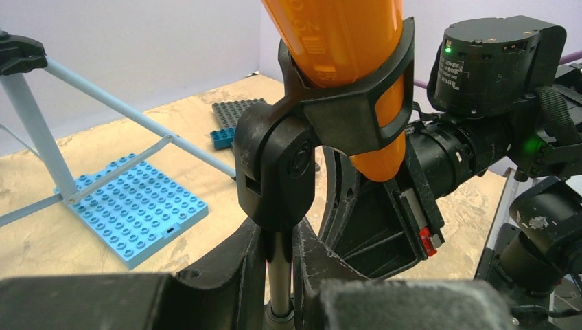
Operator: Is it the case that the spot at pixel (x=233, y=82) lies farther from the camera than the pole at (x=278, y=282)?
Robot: yep
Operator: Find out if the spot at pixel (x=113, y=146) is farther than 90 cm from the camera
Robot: nope
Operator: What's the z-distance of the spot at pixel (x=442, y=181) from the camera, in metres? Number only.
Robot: 0.211
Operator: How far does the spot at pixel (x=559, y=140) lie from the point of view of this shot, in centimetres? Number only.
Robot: 21.3
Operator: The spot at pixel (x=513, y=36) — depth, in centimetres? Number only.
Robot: 18.2
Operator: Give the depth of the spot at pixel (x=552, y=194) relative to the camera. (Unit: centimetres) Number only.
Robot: 32.5
